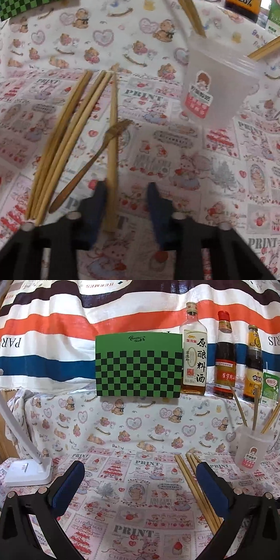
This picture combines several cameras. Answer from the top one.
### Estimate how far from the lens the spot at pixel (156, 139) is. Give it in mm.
167 millimeters.

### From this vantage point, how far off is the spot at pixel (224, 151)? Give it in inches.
6.5 inches, roughly.

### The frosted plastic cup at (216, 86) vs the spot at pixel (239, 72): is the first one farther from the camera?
yes

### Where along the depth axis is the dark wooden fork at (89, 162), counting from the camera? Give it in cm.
Close to 13.9 centimeters.

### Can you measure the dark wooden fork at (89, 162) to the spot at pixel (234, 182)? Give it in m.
roughly 0.151 meters

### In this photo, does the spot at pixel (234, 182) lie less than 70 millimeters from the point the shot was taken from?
no

